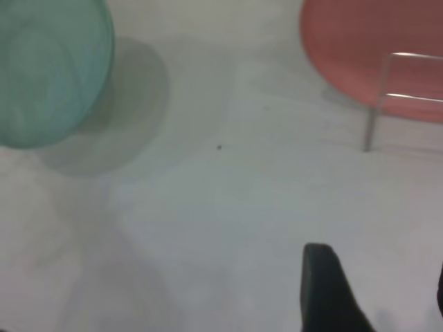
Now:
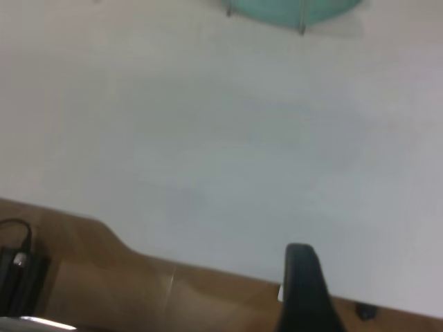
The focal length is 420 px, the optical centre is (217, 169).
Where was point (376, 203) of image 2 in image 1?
out of view
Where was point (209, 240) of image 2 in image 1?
out of view
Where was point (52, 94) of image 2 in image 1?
[172, 256]
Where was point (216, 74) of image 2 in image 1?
[349, 223]
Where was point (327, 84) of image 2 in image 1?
out of view
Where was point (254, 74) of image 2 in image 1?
[400, 221]
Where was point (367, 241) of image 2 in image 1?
out of view
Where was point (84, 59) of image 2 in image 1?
[201, 213]
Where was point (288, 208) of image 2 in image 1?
out of view
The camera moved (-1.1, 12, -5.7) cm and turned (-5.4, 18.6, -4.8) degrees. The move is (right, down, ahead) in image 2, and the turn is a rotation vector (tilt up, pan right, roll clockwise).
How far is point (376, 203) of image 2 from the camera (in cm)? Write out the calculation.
Same point in image 1: out of view, so can't triangulate
Depth by eye ≈ 41.8 cm
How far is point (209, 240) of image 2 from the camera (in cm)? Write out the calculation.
Same point in image 1: out of view, so can't triangulate
Depth by eye ≈ 40.7 cm
